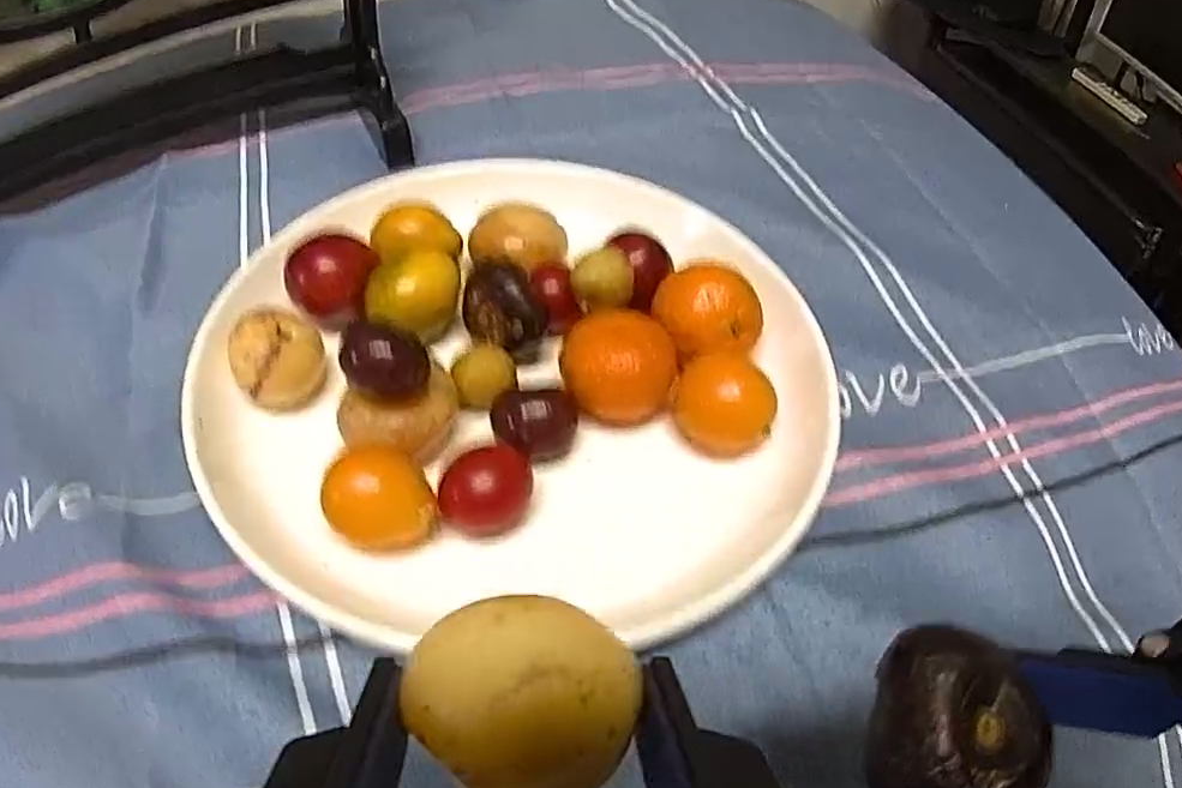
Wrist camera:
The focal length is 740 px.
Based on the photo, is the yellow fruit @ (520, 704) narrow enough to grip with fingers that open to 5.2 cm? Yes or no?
Yes.
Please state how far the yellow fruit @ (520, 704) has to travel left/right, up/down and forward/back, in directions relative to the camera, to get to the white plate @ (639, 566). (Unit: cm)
right by 4.2; up by 0.3; forward by 15.4
